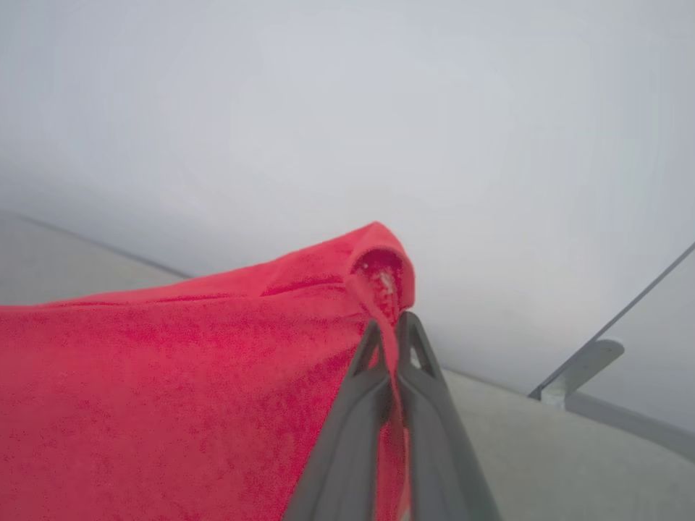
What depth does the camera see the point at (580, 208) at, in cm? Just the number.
28.2

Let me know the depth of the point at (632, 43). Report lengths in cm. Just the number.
19.9

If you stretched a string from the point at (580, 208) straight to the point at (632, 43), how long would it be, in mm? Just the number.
125

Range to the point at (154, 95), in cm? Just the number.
32.9

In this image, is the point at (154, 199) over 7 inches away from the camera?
yes

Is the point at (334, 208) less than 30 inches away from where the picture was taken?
yes

